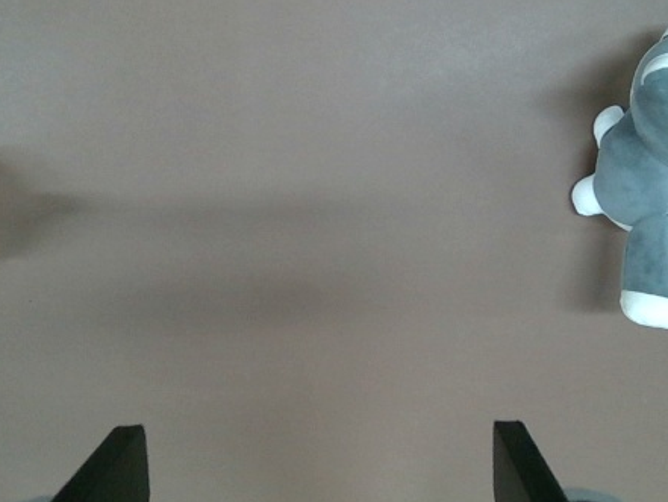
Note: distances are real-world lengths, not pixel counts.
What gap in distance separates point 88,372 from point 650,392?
619 millimetres

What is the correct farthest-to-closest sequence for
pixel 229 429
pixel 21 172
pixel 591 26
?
pixel 229 429 → pixel 21 172 → pixel 591 26

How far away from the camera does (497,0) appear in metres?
0.545

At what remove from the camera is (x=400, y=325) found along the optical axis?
0.632 m

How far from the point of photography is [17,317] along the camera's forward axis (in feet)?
2.170

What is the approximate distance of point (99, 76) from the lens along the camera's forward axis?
1.941 ft

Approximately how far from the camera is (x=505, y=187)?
1.929ft

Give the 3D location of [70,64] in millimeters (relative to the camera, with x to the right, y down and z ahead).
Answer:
(-266, -188, 591)

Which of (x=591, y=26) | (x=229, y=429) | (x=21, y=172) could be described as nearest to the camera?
(x=591, y=26)

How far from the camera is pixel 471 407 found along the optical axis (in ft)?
2.129

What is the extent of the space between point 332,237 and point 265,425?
23.0 centimetres

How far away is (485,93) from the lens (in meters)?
0.567

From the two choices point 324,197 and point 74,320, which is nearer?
point 324,197

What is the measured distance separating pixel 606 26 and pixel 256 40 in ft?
1.121

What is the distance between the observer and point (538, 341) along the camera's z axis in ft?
2.051

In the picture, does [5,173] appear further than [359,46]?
Yes

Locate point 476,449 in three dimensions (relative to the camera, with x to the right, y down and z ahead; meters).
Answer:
(0.160, 0.222, 0.661)

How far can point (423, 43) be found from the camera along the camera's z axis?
56.0 centimetres

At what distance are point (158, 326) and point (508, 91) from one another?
1.456 ft

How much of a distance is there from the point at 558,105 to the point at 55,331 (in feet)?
1.922

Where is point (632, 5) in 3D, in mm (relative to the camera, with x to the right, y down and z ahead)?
(287, -236, 536)

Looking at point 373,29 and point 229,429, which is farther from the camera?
point 229,429

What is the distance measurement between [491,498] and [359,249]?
1.075 feet
